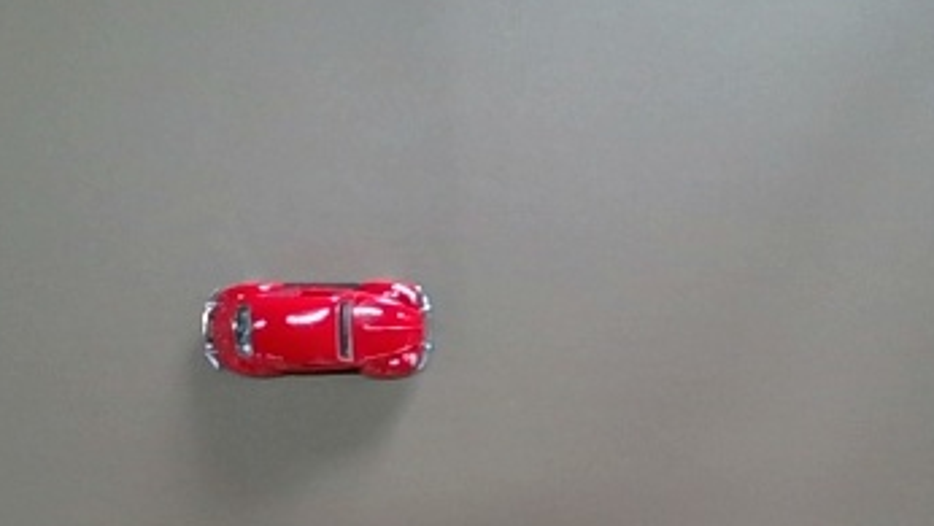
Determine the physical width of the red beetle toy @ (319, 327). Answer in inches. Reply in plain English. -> The red beetle toy @ (319, 327) is approximately 1.7 in in width.
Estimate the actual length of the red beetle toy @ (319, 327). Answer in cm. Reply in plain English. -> The longest visible dimension of the red beetle toy @ (319, 327) is 11.1 cm.
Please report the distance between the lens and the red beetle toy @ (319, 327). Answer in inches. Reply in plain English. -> The z-distance from the camera to the red beetle toy @ (319, 327) is 19.5 in.
